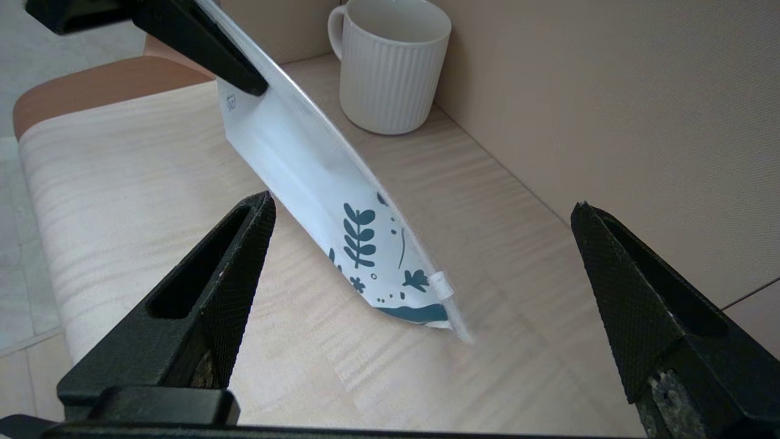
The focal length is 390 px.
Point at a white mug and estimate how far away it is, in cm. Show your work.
Pixel: (393, 102)
Opposite edges: (341, 67), (440, 67)
Size in pixels = 440 - 341 = 99 px
Actual size: about 8.4 cm
Depth = focal length * actual size / size in pixels = 390 * 8.4 / 99 = 33.1 cm
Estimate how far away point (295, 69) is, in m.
0.41
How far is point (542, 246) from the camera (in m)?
0.30
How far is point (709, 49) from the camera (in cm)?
20.0
